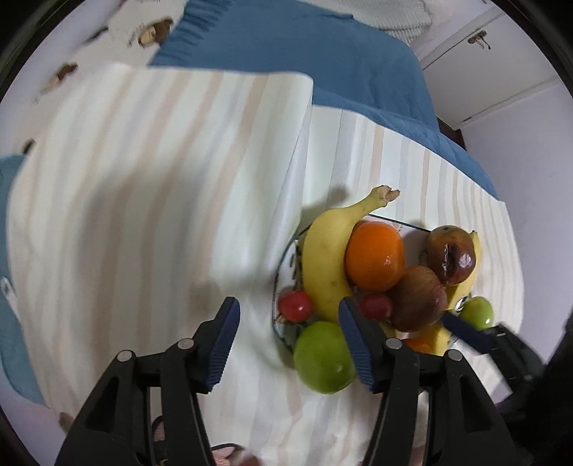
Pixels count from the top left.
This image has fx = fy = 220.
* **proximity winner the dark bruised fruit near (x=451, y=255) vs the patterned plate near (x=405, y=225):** The dark bruised fruit.
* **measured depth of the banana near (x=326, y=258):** 163 mm.
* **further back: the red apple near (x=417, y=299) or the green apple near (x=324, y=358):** The red apple.
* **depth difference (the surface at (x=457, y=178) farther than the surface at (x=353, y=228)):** 77 mm.
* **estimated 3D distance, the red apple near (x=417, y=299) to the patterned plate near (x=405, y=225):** 80 mm.
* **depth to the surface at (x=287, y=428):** 161 mm.
